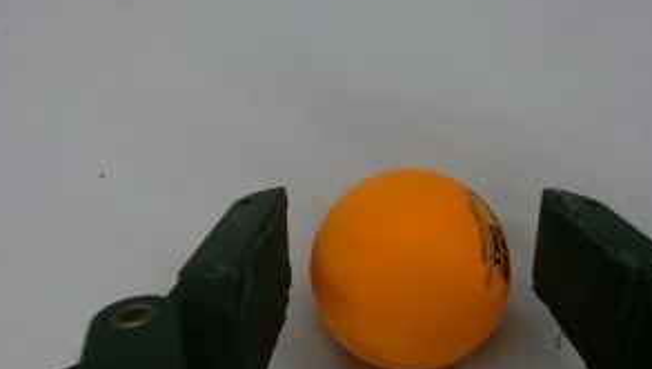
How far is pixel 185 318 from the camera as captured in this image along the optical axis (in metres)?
0.067

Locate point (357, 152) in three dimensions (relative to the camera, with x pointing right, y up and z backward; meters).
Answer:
(0.009, 0.009, -0.135)

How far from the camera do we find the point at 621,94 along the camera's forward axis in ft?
0.446

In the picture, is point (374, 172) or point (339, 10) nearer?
point (374, 172)

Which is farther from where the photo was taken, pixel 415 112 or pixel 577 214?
pixel 415 112

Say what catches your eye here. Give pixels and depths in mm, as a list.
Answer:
- ball (410, 270): 81 mm

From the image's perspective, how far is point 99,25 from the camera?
0.168 m

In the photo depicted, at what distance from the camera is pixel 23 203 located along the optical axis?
5.46 inches

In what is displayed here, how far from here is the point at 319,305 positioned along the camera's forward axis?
0.082 m

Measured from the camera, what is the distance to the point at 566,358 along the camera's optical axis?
4.09 inches

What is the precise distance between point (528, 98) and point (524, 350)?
2.86 inches

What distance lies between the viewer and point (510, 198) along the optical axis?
0.124 m

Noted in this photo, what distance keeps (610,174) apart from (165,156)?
0.123 metres

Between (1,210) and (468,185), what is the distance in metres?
0.126

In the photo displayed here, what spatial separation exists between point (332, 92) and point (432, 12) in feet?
0.149

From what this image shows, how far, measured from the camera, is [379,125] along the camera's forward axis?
0.456ft

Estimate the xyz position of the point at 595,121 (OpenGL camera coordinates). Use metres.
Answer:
(0.078, 0.018, -0.133)

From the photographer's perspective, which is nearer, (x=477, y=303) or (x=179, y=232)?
(x=477, y=303)
